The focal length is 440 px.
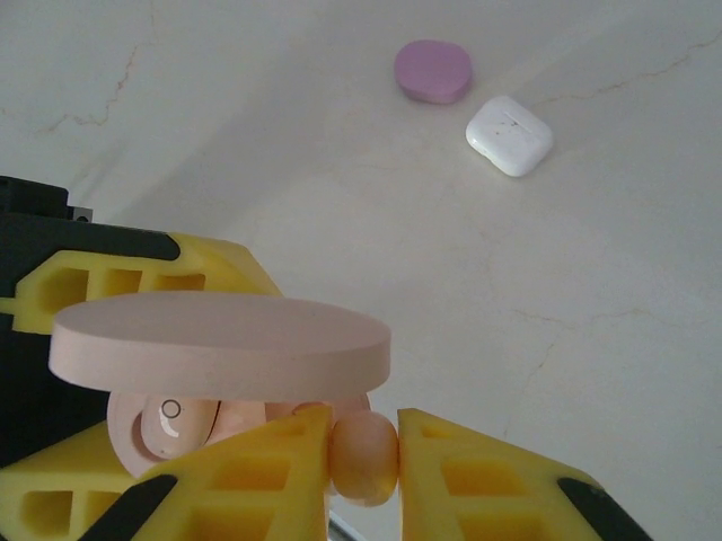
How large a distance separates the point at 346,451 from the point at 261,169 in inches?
13.53

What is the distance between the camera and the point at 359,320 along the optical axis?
83 millimetres

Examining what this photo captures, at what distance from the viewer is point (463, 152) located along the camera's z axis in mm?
350

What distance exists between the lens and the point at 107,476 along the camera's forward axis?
10.1 cm

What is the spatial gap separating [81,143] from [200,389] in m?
0.48

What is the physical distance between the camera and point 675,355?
307 millimetres

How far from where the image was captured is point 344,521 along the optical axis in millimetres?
359

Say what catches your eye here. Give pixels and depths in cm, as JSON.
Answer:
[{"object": "purple case", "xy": [432, 70], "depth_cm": 33.4}]

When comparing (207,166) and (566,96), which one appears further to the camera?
(207,166)

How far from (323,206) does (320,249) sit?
36 mm

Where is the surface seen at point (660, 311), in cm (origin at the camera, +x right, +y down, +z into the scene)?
(21.4, 2.9, 31.1)

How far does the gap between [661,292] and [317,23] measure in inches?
13.78

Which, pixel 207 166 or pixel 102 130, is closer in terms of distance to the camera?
pixel 207 166

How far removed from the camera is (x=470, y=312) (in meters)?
0.34

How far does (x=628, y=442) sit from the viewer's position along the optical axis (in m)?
0.31

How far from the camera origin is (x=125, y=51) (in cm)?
43.5

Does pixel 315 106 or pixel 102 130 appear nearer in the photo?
pixel 315 106

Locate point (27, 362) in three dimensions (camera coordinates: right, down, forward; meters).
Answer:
(-0.091, 0.025, 0.120)
